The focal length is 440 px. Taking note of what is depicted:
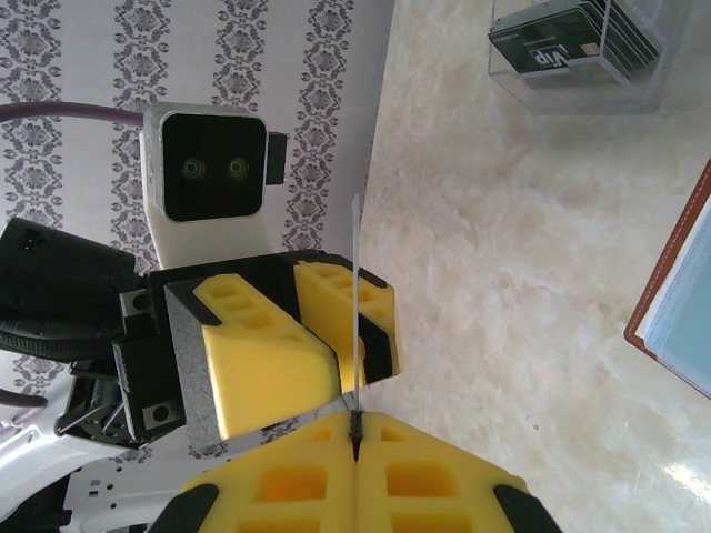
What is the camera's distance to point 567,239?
29.3 centimetres

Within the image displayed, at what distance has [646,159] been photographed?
0.242m

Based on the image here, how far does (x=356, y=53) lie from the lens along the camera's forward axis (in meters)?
0.709

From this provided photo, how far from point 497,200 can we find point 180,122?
0.276 meters

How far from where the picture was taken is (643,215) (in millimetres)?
241

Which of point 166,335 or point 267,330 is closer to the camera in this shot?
point 267,330

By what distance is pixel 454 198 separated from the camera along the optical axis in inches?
16.95

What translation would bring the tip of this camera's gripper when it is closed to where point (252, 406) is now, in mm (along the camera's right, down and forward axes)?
(-29, 2, 27)

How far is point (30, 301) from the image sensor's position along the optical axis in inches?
7.83

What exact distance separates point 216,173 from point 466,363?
0.968ft

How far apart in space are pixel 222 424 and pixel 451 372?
12.81 inches

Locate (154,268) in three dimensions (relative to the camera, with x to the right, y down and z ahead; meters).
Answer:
(-0.320, -0.005, 0.694)

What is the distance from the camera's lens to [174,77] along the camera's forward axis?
640 mm

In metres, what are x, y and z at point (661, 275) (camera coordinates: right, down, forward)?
(0.157, 0.002, 0.223)

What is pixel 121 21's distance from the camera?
602 millimetres

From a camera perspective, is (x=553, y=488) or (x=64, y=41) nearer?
(x=553, y=488)

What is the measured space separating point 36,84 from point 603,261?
71.9 cm

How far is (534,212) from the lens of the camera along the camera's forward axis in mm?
323

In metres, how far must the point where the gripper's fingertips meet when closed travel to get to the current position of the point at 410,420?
0.422

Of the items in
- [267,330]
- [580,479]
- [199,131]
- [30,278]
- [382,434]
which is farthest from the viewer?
[580,479]

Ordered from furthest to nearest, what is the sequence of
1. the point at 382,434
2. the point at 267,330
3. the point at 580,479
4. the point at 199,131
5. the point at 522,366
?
the point at 522,366
the point at 580,479
the point at 199,131
the point at 267,330
the point at 382,434

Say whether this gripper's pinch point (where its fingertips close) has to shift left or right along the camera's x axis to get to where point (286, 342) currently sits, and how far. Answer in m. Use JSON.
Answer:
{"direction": "left", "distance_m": 0.020}

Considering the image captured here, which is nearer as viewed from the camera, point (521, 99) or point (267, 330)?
point (267, 330)

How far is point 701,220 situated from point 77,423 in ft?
1.207

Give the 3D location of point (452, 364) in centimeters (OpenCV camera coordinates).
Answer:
(9.2, 8.9, 41.5)

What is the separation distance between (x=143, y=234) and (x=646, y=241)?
0.659 m

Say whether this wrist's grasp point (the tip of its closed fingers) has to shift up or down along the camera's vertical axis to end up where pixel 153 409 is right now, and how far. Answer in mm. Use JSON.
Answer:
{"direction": "down", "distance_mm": 19}
